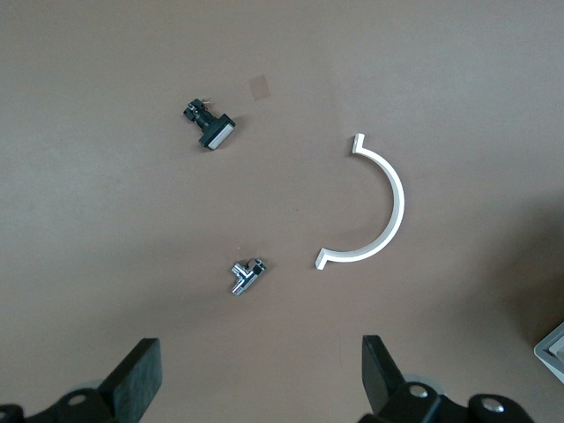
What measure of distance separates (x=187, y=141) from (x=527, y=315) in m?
0.57

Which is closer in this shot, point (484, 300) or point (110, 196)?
point (110, 196)

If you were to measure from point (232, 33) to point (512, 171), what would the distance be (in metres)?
0.43

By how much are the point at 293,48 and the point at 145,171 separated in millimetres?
260

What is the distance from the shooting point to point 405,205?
19.20 inches

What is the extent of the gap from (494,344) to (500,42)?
0.44 metres

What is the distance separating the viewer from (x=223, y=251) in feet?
1.61

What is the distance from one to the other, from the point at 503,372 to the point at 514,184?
0.966 ft

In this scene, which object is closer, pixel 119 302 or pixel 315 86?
pixel 315 86

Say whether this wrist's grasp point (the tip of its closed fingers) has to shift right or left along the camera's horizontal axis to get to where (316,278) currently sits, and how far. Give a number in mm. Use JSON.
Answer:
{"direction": "right", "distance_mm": 57}

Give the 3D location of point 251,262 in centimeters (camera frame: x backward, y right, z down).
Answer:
(-48.9, -4.7, 6.7)

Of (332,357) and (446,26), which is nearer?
(446,26)

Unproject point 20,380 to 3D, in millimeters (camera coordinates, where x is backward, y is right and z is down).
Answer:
(-511, -398, 248)

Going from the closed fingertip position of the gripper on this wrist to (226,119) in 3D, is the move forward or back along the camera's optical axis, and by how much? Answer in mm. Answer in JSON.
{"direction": "forward", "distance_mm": 273}

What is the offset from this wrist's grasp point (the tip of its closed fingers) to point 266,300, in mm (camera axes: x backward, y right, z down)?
(-339, -16, 62)

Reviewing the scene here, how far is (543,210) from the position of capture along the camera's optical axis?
0.49 meters

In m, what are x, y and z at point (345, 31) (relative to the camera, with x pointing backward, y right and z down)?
(-0.450, 0.080, -0.244)

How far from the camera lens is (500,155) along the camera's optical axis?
480mm

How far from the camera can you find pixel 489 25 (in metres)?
0.45

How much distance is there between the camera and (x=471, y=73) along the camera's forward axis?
462 mm

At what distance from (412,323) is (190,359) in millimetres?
340

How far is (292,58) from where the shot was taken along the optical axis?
1.488ft

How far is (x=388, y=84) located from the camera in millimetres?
461

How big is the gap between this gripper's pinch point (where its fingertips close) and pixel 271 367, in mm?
395

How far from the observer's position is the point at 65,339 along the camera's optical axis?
0.50 meters
